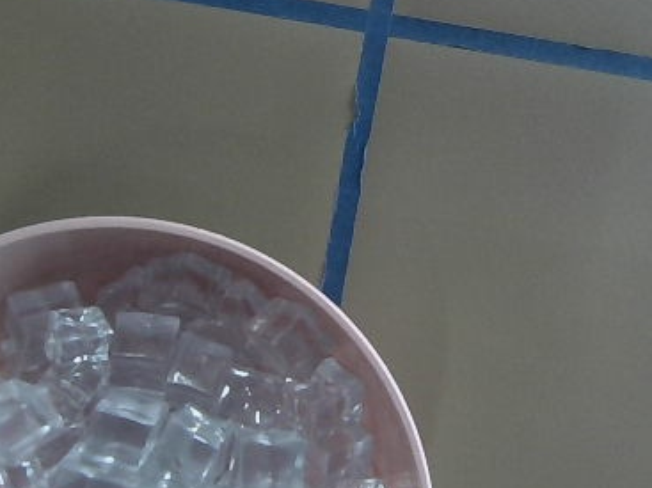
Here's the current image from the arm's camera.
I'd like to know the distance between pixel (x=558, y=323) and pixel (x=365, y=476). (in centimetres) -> Approximately 10.6 cm.
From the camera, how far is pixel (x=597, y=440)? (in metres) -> Approximately 0.349 m.
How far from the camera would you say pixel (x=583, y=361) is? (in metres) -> Approximately 0.349 m.
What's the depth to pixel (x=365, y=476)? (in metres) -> Approximately 0.316 m.
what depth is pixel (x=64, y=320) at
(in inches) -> Approximately 12.2 in.
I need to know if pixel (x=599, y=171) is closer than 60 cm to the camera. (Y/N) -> Y.
